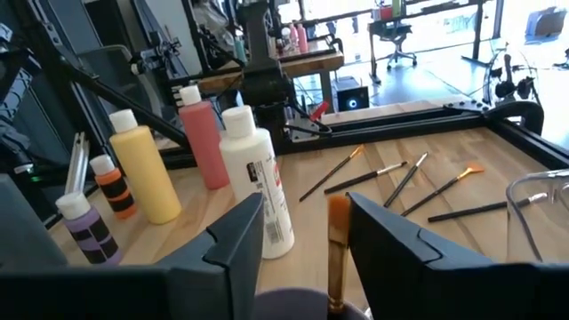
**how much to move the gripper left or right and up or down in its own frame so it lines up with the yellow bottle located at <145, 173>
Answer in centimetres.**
Move 19.2 cm to the left and 9.8 cm down.

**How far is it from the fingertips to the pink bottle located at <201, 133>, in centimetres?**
My estimate: 35.5 cm.

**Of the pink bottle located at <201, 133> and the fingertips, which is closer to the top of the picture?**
The pink bottle located at <201, 133> is nearer the top of the picture than the fingertips.

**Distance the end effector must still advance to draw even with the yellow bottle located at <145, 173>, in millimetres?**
The yellow bottle located at <145, 173>: 251 mm.

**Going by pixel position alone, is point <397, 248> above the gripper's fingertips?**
No.

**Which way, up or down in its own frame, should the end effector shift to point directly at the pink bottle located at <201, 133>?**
To aim directly at the pink bottle located at <201, 133>, the end effector must shift, in its own frame, down.

